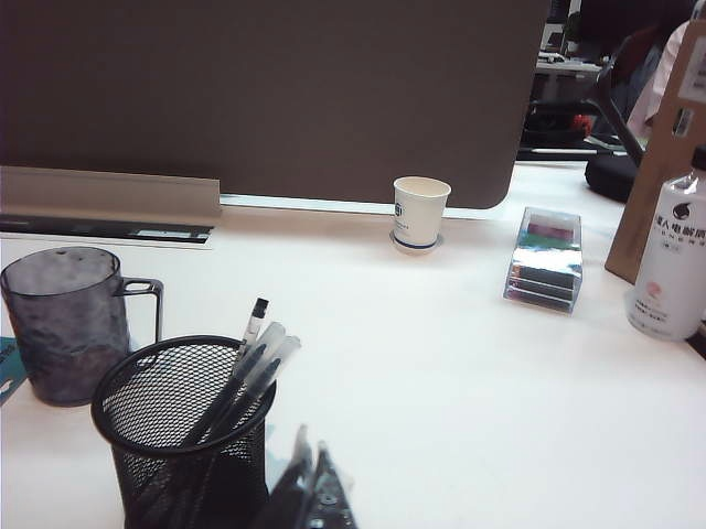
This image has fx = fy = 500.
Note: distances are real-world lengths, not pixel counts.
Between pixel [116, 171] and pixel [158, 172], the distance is 2.3in.
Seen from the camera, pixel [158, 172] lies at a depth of 28.4in.
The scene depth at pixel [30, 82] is 25.8in.
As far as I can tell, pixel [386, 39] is 25.2in from the camera.
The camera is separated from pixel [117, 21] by 24.5in.
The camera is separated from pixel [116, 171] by 28.2in.
